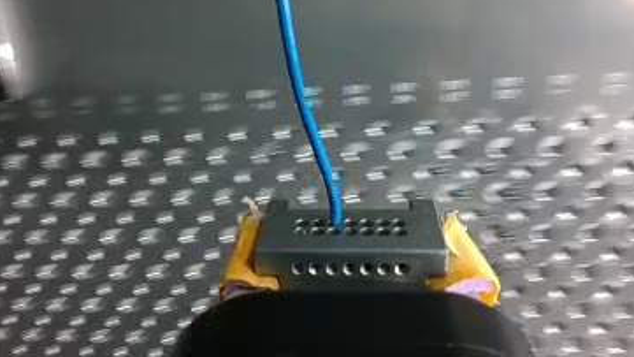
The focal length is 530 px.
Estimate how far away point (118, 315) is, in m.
0.276
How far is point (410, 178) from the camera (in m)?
0.228
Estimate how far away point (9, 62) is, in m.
0.227
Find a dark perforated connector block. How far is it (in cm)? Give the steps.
Position in the image: (383, 252)
Edge pixels: (257, 245), (445, 245)
Size in the image = 445 - 257 = 188 px
True size ≈ 4.0 cm
Distance = focal length · true size / size in the image = 530 · 4.0 / 188 = 11.3 cm
